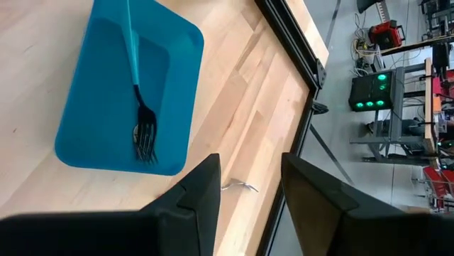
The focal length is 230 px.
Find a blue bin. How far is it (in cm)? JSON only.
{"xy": [106, 92], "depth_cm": 27.2}
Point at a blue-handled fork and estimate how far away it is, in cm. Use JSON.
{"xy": [138, 92], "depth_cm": 26.2}
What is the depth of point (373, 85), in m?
3.206
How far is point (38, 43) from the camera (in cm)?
23.1
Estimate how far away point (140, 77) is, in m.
0.301
